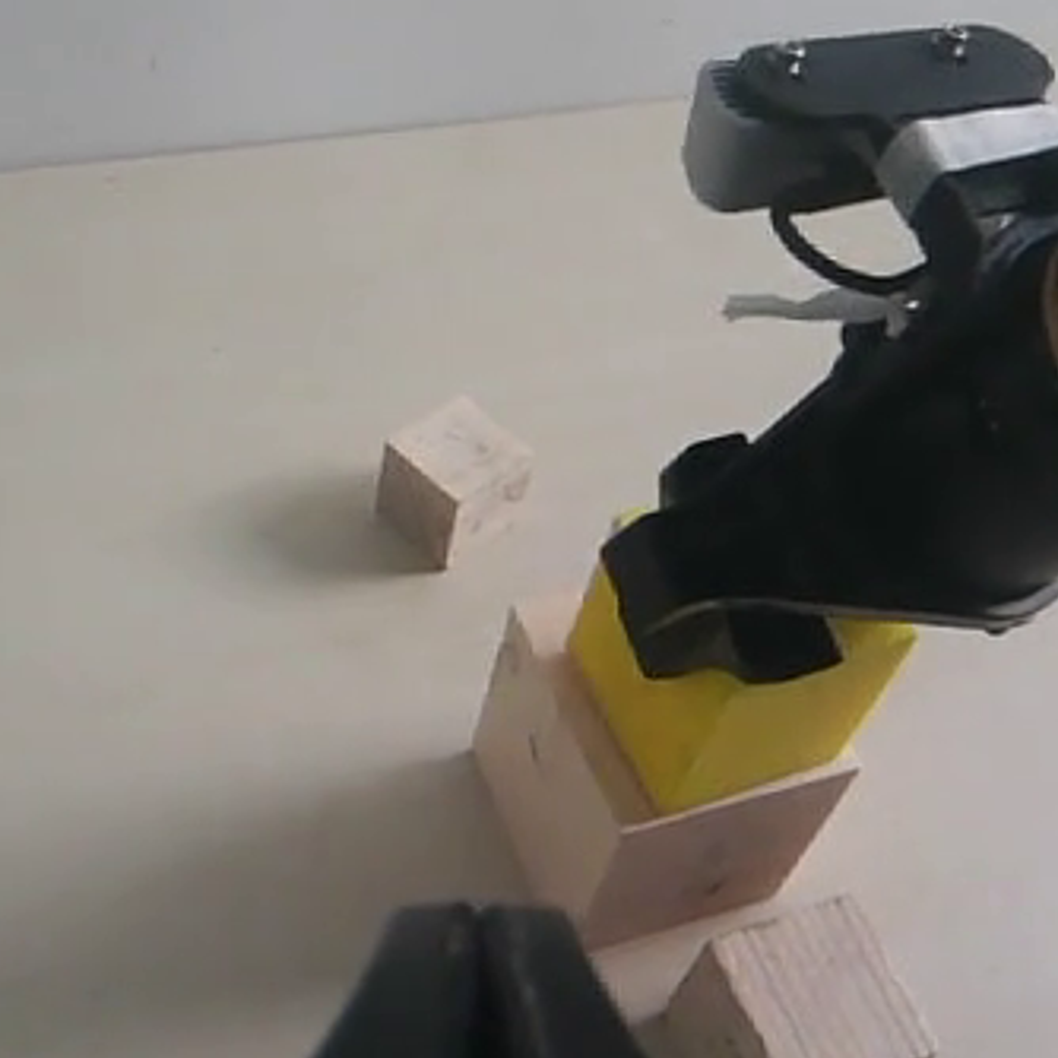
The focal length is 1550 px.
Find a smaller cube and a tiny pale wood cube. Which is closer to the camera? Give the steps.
Smaller cube: pixel (799, 1024), depth ≈ 41.7 cm
Tiny pale wood cube: pixel (454, 483), depth ≈ 54.7 cm
Depths: 41.7 < 54.7
Closer to the camera: smaller cube
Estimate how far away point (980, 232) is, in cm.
30.7
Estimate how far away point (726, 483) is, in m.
0.359
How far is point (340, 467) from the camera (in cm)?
59.6
